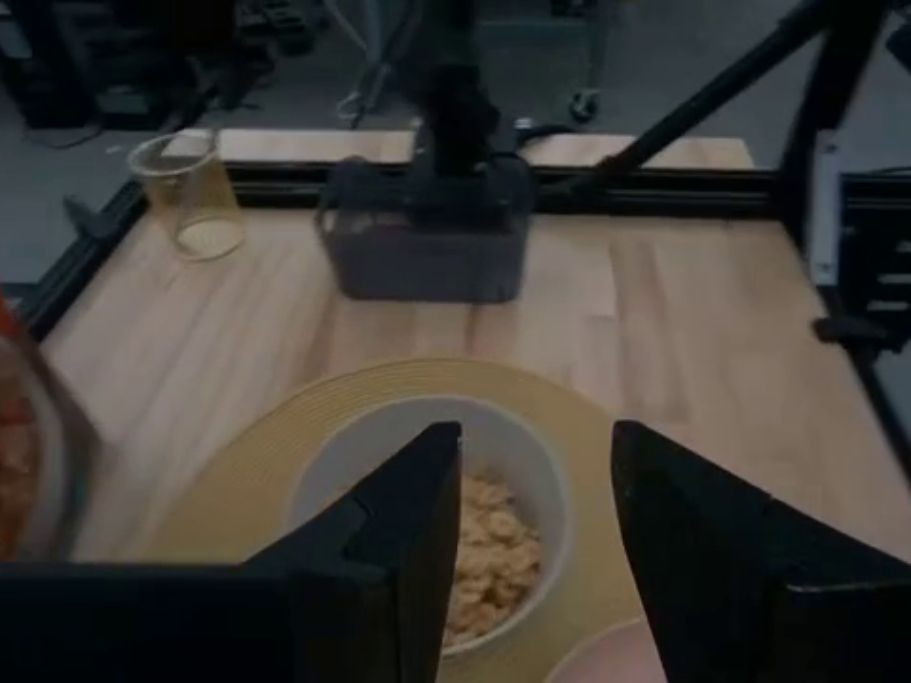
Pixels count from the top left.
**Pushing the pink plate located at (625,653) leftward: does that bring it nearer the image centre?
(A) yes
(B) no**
(A)

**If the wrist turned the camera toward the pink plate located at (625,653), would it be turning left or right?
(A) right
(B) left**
(A)

